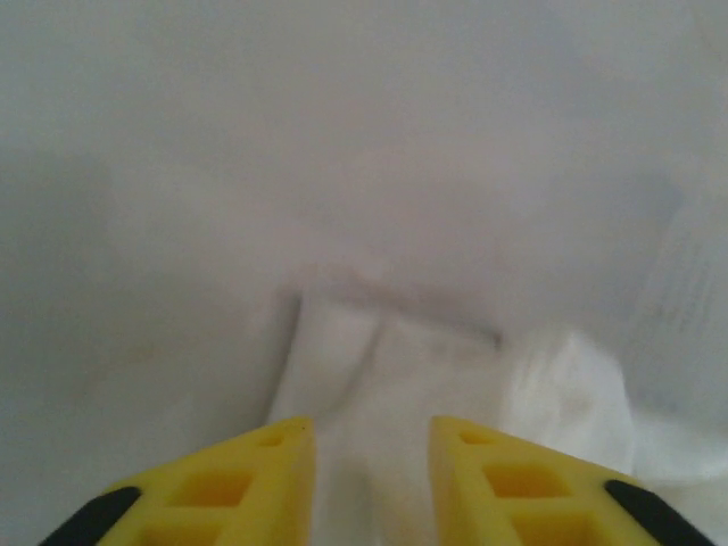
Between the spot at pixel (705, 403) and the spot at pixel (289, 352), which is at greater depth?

the spot at pixel (705, 403)

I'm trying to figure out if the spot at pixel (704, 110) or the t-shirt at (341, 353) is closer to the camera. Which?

the t-shirt at (341, 353)

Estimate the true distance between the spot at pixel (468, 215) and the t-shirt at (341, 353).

6.9 cm

